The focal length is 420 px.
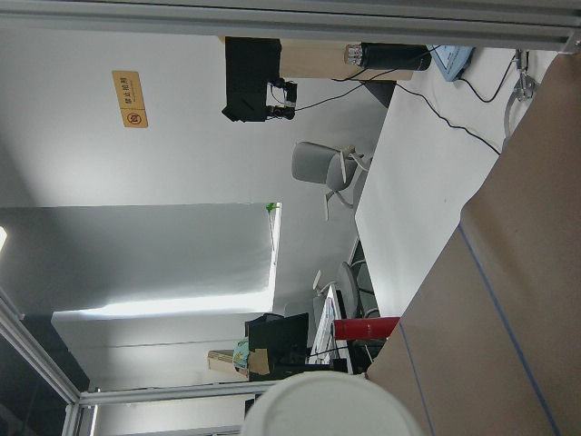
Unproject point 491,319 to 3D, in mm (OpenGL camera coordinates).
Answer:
(340, -174, -713)

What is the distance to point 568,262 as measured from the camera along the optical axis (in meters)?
0.544

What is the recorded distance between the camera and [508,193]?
2.158 ft

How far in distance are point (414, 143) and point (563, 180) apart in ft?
2.309

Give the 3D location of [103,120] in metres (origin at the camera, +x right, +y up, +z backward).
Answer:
(-1.221, 0.624, -2.718)

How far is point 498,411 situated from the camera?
0.696 meters

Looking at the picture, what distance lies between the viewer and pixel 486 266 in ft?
2.371

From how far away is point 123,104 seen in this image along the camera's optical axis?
2.653m

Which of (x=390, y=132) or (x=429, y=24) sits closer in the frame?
(x=429, y=24)

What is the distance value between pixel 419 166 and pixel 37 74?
233.5cm

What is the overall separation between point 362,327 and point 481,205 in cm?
71.2

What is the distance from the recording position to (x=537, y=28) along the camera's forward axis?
0.482 meters

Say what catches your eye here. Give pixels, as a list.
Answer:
- large white plastic cup [331, 407]

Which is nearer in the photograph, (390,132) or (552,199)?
(552,199)

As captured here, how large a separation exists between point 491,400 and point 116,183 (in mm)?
2965

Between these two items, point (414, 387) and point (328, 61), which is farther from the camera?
point (328, 61)

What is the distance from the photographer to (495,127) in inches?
33.66

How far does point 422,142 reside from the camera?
1.179 meters
